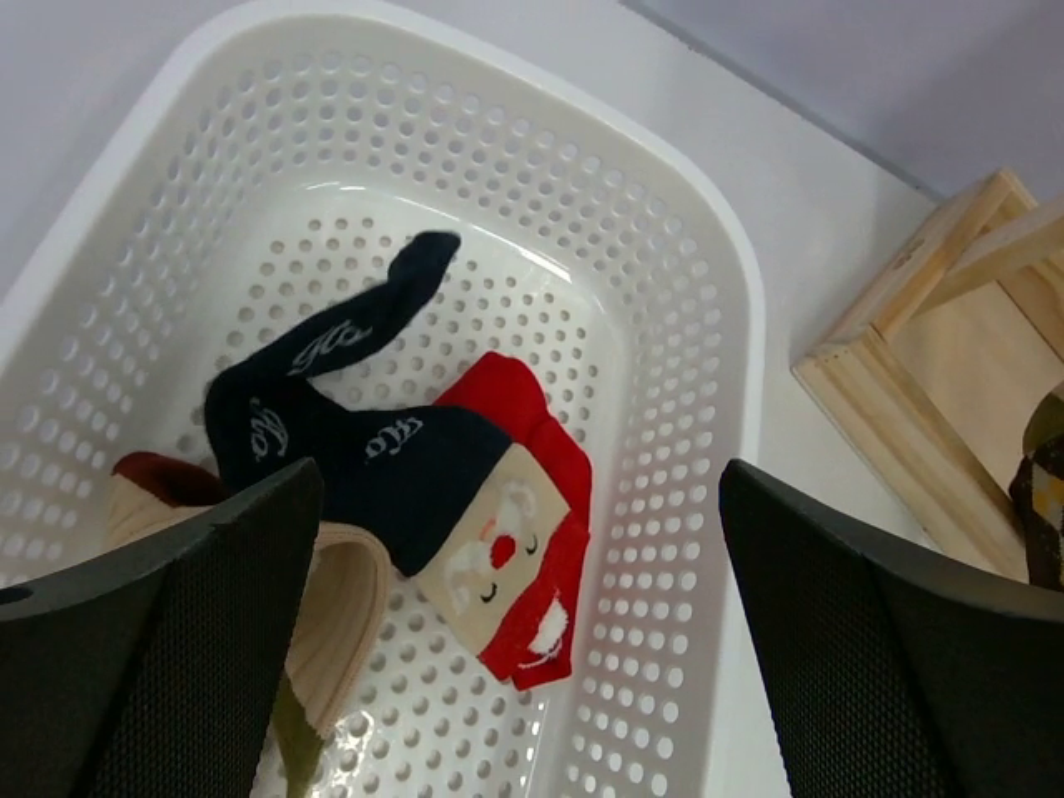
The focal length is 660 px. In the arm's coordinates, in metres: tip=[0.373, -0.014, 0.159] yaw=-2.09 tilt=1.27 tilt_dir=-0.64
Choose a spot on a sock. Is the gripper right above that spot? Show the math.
Sock: pixel (157, 491)
Where the gripper would land: (433, 538)
Error right in the image ≈ -0.089 m
Error up in the image ≈ 0.013 m
Image right, in the arm's axes = (cos(yaw), sin(yaw)) = (cos(-2.09), sin(-2.09)) = (-0.496, -0.868)
Image up, in the arm's axes = (-sin(yaw), cos(yaw)) = (0.868, -0.496)
Move = error right × image right + error up × image up = -0.089 × (-0.496, -0.868) + 0.013 × (0.868, -0.496) = (0.055, 0.071) m
New position = tip + move = (0.373, -0.014) + (0.055, 0.071) = (0.428, 0.057) m
Length of the move = √(0.055² + 0.071²) = 0.090 m
Lined up (within 0.02 m)? 0.090 ≥ 0.02, so no
